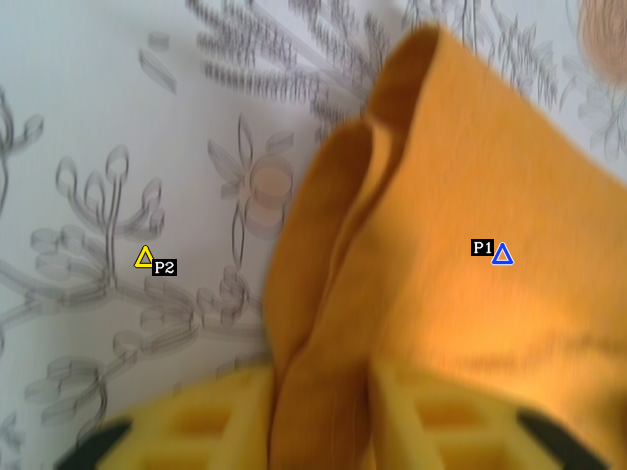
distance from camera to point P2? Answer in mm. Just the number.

80

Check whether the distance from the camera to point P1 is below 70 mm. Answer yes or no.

No.

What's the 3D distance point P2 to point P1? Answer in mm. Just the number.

89

